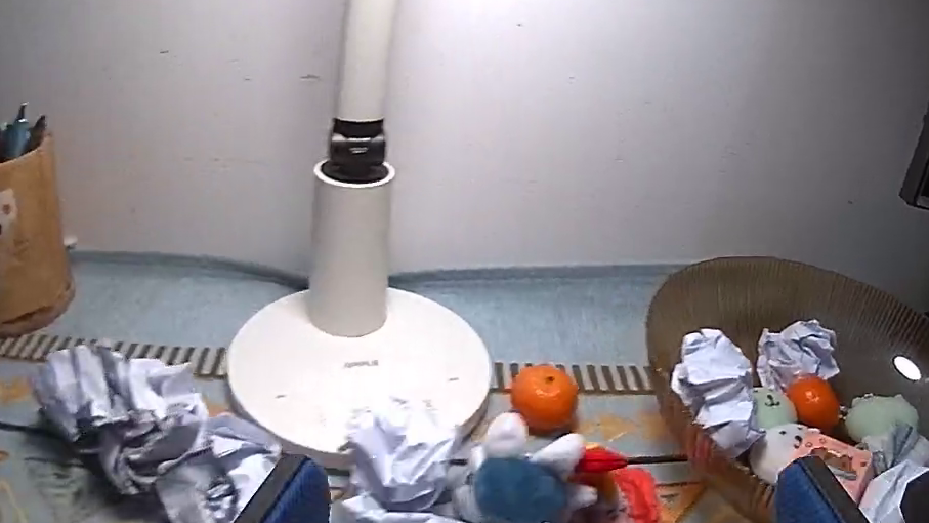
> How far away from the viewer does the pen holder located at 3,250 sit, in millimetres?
285 millimetres
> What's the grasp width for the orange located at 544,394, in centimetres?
3.7 centimetres
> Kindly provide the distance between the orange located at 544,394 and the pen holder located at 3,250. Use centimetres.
35.5 centimetres
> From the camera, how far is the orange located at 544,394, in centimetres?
34.9 centimetres
